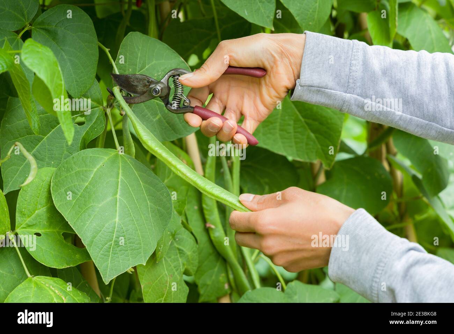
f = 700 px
* **width (the ribbed cuff near [361, 254]):** 3.5 inches
* **the pruning shears near [178, 100] - width:** 2.2 inches
* **length (the pruning shears near [178, 100]):** 7.8 inches
* **the green leaf near [111, 208] est. width:** 4.5 inches
* **Distance (the pruning shears near [178, 100], the ribbed cuff near [361, 254]):** 12.3 inches
